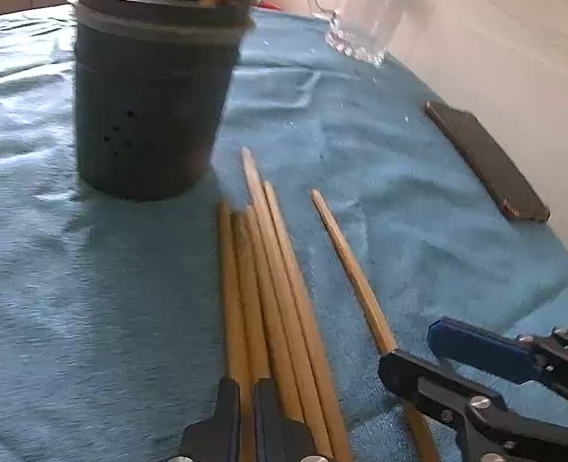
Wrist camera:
When the spot at 450,293 and the spot at 509,77 are compared by distance to the camera, the closer is the spot at 450,293.
Checking the spot at 268,421 against the spot at 390,133, the farther from the camera turns out to be the spot at 390,133.
In camera coordinates, the spot at 465,320 has a depth of nineteen centimetres.
The camera sees the spot at 235,185 at a depth of twenty-one centimetres.
The distance from the spot at 268,421 to the spot at 390,133 is twenty-seven centimetres.
The distance between the camera and the spot at 153,1 comes out to eleven centimetres.
